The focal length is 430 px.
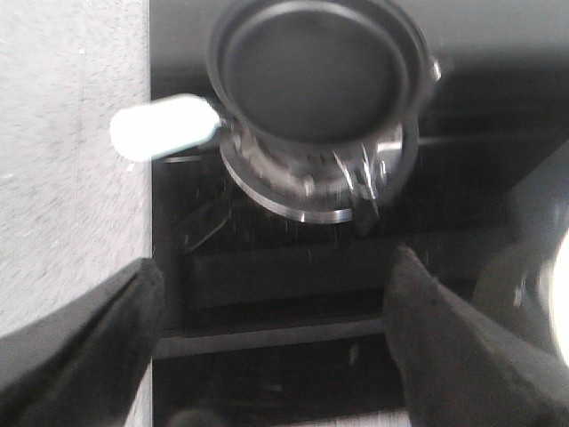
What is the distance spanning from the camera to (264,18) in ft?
1.135

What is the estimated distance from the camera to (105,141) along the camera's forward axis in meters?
0.388

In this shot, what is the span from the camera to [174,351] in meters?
0.320

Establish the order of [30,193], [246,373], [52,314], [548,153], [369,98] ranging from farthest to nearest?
[548,153] → [30,193] → [369,98] → [246,373] → [52,314]

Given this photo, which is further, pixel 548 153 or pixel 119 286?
pixel 548 153

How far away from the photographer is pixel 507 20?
46.7 centimetres

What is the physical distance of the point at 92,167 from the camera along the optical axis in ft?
1.237

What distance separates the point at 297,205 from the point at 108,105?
19.9 cm

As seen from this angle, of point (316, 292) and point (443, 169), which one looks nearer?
point (316, 292)

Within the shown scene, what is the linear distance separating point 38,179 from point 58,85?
0.096 m

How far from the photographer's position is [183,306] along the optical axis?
332 mm

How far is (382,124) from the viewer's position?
0.321m

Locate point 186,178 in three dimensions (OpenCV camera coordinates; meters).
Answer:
(-0.085, -0.013, 0.375)

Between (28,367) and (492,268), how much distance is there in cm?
36.0

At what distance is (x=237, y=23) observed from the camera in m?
0.334

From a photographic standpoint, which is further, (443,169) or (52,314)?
(443,169)

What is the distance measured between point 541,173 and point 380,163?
146 mm

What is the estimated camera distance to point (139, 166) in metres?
0.380

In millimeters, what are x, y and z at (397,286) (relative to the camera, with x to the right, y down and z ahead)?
(29, 24, 112)

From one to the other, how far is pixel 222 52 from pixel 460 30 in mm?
273

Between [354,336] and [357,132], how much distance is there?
15.3 centimetres

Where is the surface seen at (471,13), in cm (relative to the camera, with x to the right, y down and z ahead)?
(19.9, -19.1, 46.8)

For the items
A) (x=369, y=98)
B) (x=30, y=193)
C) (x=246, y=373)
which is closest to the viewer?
(x=246, y=373)
